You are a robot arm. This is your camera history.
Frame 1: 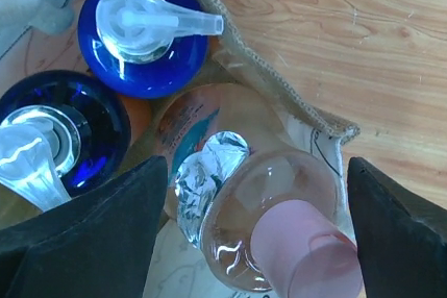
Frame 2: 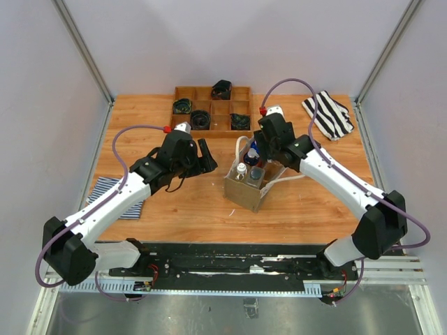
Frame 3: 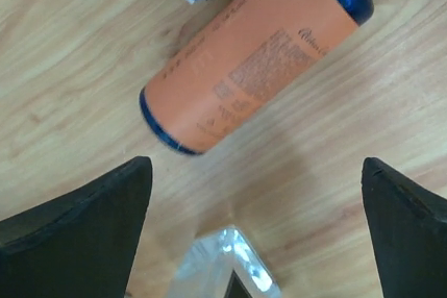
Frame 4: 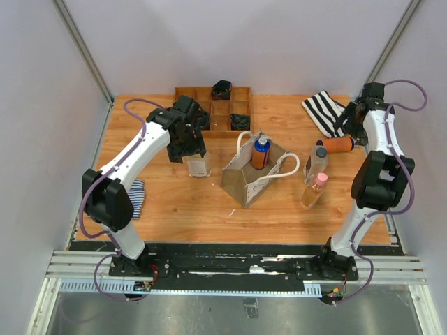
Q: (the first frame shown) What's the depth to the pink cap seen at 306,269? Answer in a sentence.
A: The camera's distance to the pink cap seen at 306,269 comes out to 0.117 meters.
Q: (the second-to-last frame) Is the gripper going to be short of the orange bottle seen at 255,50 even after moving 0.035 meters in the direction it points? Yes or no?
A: yes
